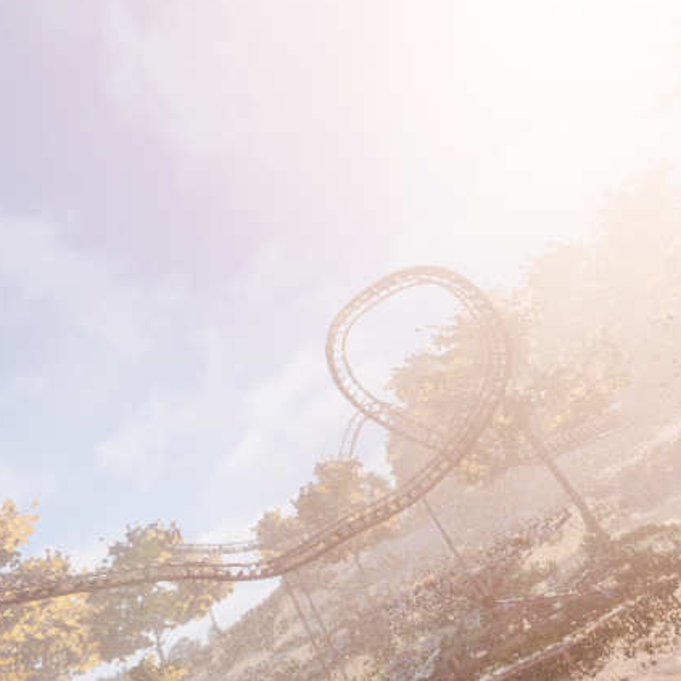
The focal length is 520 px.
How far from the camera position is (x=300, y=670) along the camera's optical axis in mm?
39245

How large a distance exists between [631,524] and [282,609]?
4970cm

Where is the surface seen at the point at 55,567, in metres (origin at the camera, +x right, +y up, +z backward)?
(-35.24, -28.14, -57.86)

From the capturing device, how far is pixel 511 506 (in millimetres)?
63009

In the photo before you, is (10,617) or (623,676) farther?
(10,617)

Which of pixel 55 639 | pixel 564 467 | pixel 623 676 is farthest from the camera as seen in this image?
pixel 564 467

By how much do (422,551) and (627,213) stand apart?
156 ft

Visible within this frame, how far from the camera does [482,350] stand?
43.1 m

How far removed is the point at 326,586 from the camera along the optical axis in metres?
67.6

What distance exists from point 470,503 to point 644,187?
4507 centimetres

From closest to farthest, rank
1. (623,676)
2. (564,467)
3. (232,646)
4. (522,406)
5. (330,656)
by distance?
1. (623,676)
2. (522,406)
3. (330,656)
4. (232,646)
5. (564,467)

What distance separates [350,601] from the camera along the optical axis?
5542cm

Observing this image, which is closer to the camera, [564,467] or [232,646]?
[232,646]

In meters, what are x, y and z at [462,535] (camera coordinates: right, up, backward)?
(13.95, -22.87, -58.51)

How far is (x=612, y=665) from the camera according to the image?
1402 cm

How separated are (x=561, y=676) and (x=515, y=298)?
3452 centimetres

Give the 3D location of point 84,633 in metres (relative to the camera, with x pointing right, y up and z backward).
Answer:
(-31.78, -36.43, -57.41)

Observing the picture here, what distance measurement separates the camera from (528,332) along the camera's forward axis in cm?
4458

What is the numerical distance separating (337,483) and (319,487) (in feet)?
8.66

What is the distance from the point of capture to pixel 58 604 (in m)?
58.4

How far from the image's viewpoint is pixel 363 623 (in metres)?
47.7

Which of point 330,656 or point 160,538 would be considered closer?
point 330,656

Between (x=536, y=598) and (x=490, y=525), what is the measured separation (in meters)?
41.5
